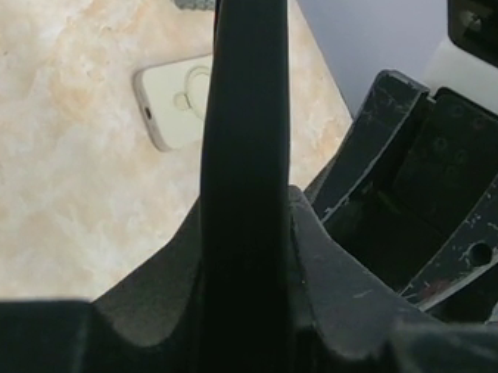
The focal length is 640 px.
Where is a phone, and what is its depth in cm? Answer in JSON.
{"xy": [171, 84], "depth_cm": 58.2}
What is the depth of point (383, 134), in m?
0.255
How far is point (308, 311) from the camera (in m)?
0.079
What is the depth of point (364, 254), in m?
0.252
